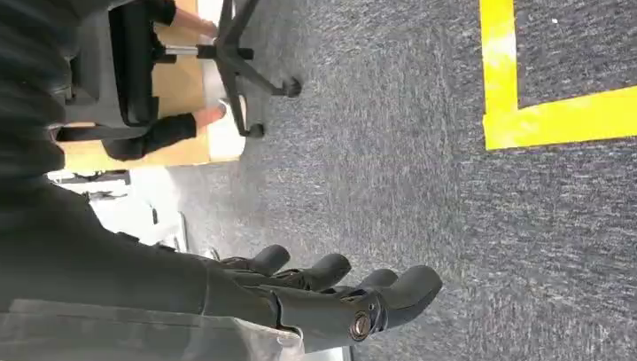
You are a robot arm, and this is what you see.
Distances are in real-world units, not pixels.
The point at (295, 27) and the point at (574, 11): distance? 73.5 cm
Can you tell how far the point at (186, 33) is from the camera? 146.3 cm
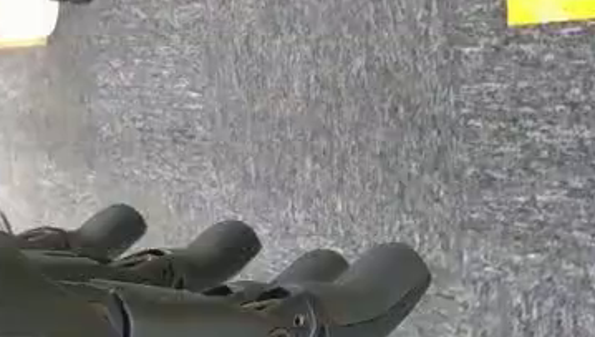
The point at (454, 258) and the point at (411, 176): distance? 8.9 cm
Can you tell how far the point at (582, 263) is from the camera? 62.8 cm
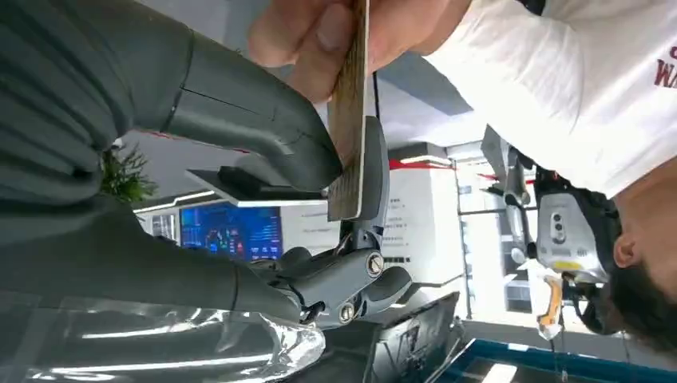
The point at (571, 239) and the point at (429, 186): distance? 331.2 cm
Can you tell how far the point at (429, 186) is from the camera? 475.2 cm
